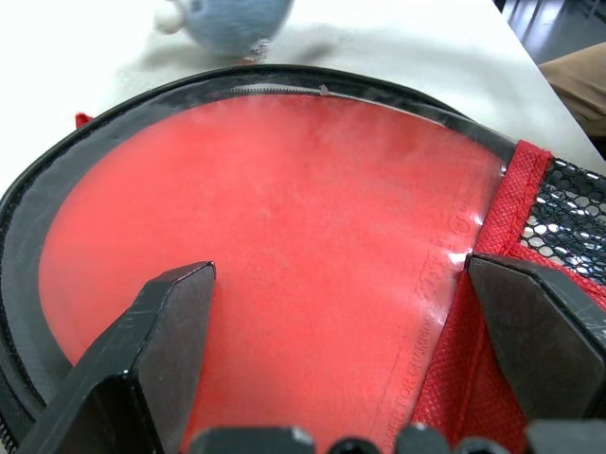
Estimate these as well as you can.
sensor-to-case @ [285, 285] distance (centimeters): 10.8
sensor-to-spot at pixel [158, 335] distance (centimeters): 6.5
sensor-to-spot at pixel [538, 323] distance (centimeters): 7.3
sensor-to-spot at pixel [557, 298] distance (centimeters): 6.8
sensor-to-spot at pixel [267, 239] distance (centimeters): 11.7
sensor-to-spot at pixel [316, 300] distance (centimeters): 10.5
the spot at pixel [440, 33] depth (from camera) (centimeters): 26.3
